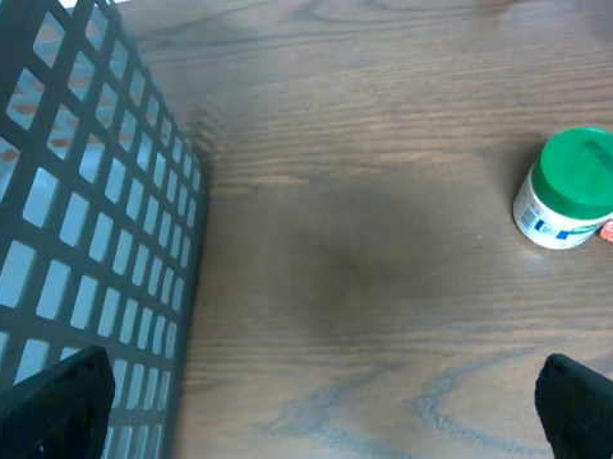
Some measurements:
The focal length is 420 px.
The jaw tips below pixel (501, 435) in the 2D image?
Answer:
No.
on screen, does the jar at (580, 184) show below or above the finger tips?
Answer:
Above.
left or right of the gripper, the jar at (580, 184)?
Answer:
Right.
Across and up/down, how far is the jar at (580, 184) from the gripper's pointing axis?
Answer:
Right 17.2 cm, down 2.5 cm.
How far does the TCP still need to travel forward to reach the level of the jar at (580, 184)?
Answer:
Roughly 20.1 cm.
